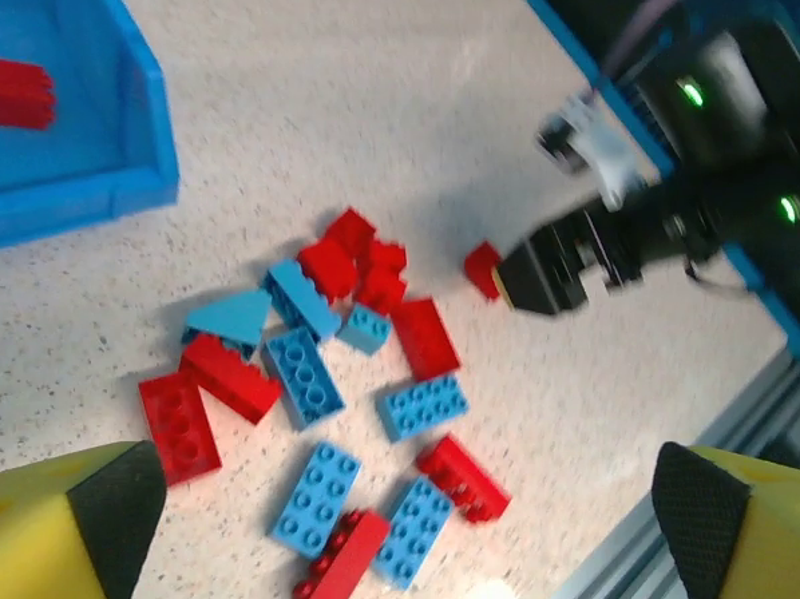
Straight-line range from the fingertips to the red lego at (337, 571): 9.6 inches.
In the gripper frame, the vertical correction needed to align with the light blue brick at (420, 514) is 8.5 inches down.
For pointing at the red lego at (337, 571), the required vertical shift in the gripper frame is down.
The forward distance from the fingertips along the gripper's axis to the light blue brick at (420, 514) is 6.5 inches.
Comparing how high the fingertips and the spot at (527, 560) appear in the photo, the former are higher.
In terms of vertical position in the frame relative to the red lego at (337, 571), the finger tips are further up.
